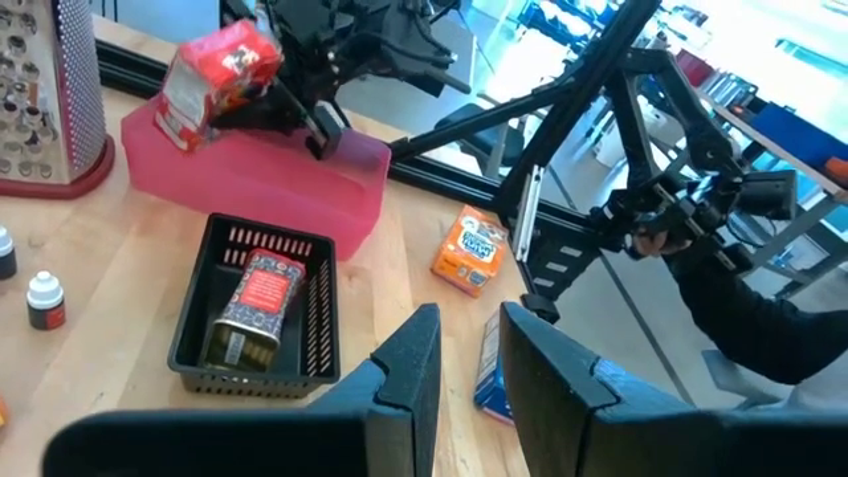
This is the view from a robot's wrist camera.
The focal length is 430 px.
(1) If you cut the picture in two and binned the half with the red cereal box at [225, 65], which half, right or left, did you bin?
Solution: left
(2) In standard image coordinates, is the x value of the red cereal box at [225, 65] less than half the image width?
Solution: yes
(3) Would the NumPy slice img[:, img.shape[1] // 2:] include the basket at [204, 305]?
Solution: no
